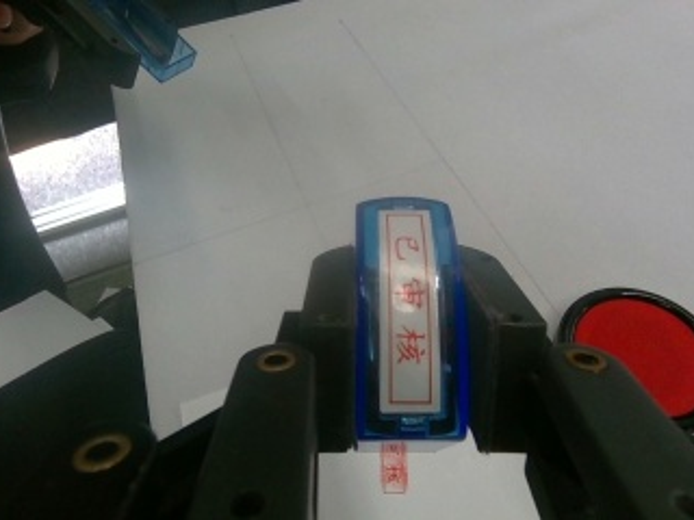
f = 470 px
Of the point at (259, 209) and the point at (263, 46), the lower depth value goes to the point at (259, 209).
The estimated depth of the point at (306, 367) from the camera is 6.9 cm.
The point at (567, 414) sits 6.1 cm from the camera.
